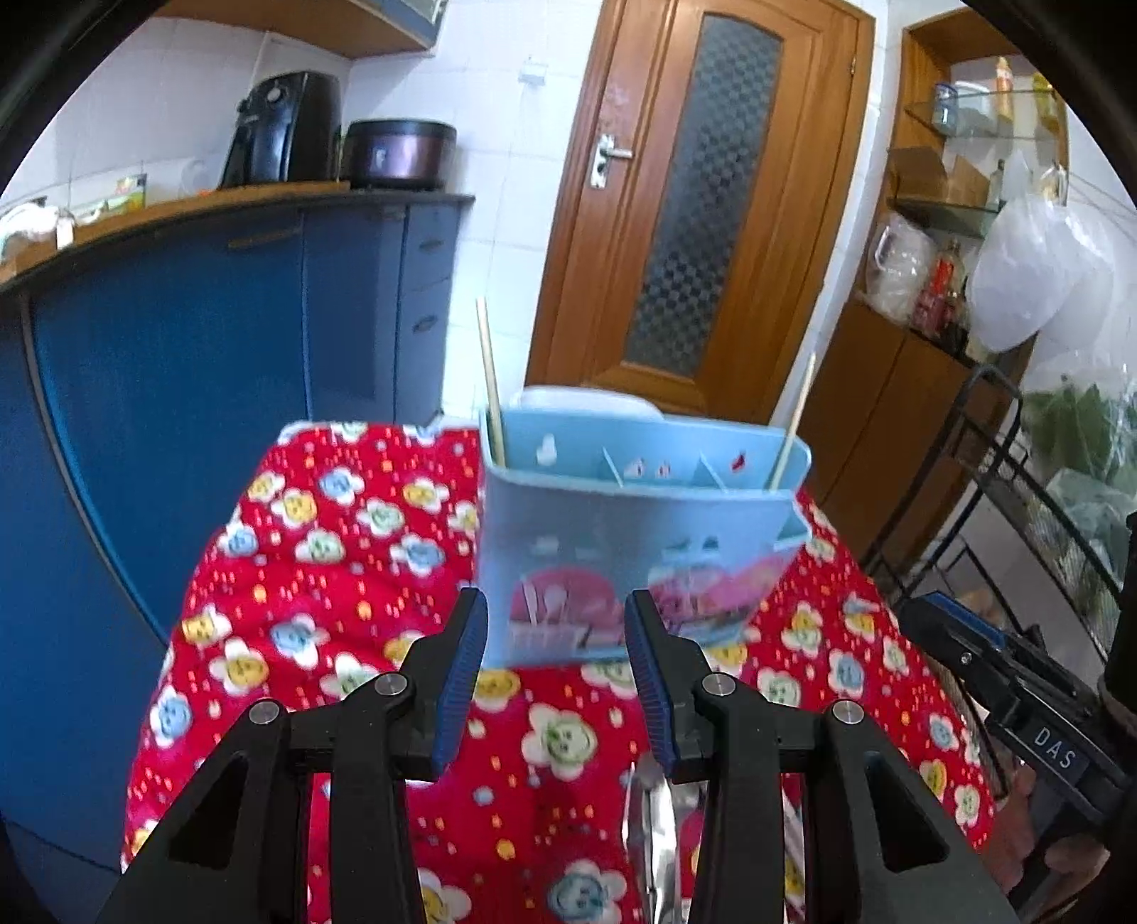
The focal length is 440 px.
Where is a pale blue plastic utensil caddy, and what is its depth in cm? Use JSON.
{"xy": [639, 554], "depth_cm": 19.0}
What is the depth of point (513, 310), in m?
1.329
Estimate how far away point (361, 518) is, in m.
0.316
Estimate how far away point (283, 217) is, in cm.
44.4
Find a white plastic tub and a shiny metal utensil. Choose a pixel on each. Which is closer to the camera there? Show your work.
White plastic tub: at (568, 394), depth ≈ 36.3 cm
Shiny metal utensil: at (657, 838), depth ≈ 15.5 cm
Compare the depths: 15.5 < 36.3
Closer: shiny metal utensil
